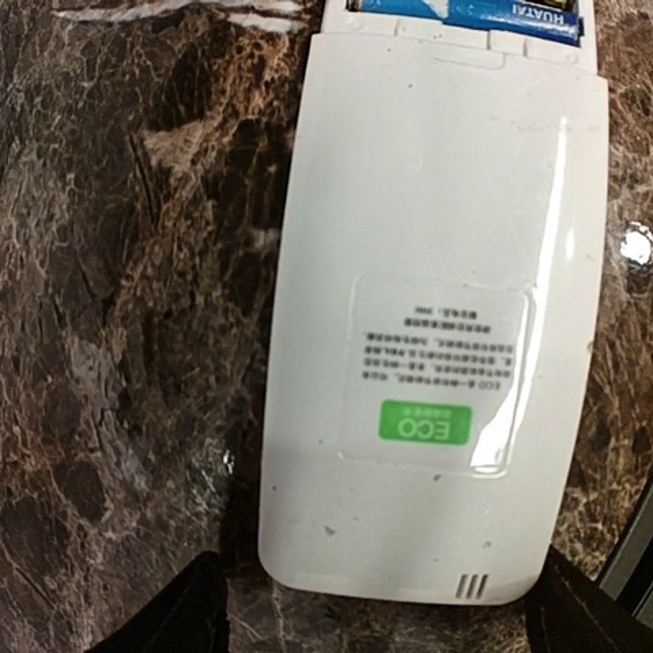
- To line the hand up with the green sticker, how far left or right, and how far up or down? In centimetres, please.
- 0 centimeters to the right; 4 centimeters up
